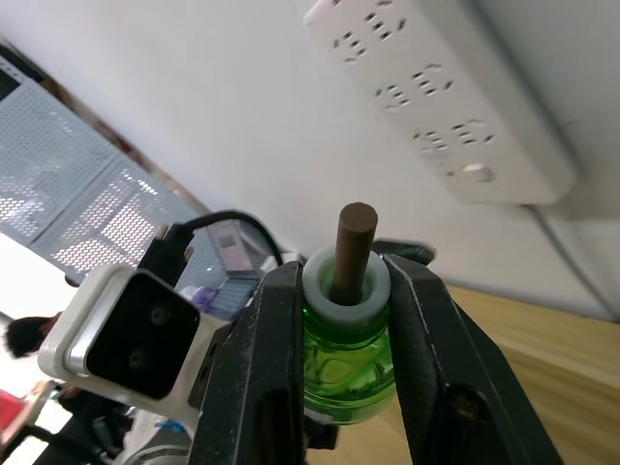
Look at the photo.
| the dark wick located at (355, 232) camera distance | 7.1 centimeters |
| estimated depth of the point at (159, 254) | 18.3 centimeters |
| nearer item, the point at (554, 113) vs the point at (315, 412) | The point at (315, 412) |
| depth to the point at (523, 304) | 42.9 centimeters |
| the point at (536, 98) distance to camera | 21.8 centimeters |
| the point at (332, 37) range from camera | 22.4 centimeters |
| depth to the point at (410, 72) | 21.3 centimeters |
